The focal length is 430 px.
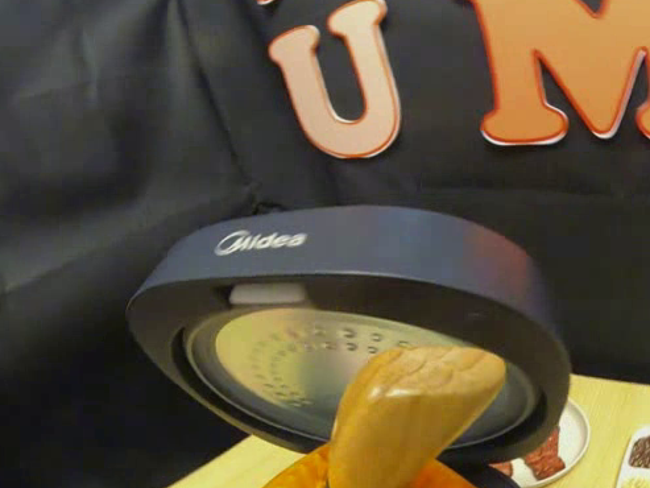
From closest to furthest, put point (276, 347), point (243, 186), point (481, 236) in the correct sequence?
point (481, 236)
point (276, 347)
point (243, 186)

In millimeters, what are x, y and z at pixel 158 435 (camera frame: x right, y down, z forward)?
(-422, 531, 886)

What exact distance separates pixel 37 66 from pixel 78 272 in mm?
505

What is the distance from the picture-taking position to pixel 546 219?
525 mm

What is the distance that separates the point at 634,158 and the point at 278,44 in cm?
64.7

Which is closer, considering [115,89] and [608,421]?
[608,421]

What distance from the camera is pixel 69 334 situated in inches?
30.83

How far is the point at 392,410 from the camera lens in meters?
0.086

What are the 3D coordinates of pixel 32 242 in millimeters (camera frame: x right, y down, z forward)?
(-635, -10, 749)

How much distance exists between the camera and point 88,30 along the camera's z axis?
0.624 m

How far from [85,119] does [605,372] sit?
1047mm

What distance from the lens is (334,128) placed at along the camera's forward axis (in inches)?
28.18

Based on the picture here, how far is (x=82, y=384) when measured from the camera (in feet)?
2.699

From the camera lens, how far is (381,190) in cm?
71.0

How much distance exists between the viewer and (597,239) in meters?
0.479

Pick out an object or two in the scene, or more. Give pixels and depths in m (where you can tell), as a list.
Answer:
- wooden spoon [402,418]: 0.086 m
- lid [357,325]
- small plate [557,453]: 0.377 m

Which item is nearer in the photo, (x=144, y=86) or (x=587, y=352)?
(x=587, y=352)

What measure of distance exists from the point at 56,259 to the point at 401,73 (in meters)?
0.769
